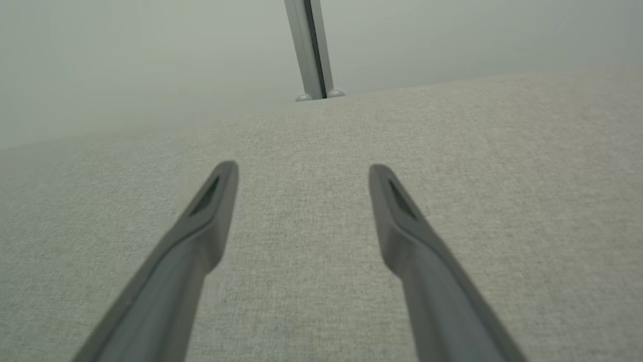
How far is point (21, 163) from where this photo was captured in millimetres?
439

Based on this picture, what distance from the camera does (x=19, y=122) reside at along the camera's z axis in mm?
841

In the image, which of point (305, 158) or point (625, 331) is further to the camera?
point (305, 158)

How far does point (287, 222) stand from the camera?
24.3cm

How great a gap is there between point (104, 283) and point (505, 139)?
330mm

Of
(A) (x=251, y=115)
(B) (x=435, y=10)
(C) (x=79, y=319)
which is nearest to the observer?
(C) (x=79, y=319)

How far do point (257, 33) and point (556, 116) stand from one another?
0.54 m

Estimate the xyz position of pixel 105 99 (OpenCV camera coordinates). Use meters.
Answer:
(-0.532, -0.199, 0.770)

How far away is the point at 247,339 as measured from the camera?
185 millimetres

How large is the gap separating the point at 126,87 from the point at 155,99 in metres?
0.07

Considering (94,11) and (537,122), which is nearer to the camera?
(537,122)

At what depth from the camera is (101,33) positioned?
66.6 centimetres

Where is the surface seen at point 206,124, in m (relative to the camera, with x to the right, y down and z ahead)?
(-0.148, -0.073, 0.415)

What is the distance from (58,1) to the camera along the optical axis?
629 mm

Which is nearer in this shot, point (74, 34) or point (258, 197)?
point (258, 197)

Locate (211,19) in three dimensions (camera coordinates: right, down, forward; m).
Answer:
(-0.221, -0.325, 0.629)

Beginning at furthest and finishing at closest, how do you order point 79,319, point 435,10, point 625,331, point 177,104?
point 177,104 > point 435,10 > point 79,319 > point 625,331

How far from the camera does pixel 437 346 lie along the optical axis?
2.54 inches

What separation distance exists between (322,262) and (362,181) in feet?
0.26

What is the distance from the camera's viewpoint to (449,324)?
6.5 centimetres

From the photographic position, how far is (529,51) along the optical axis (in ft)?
2.00

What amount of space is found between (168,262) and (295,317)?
13.4cm

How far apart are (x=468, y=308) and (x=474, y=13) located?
2.156ft
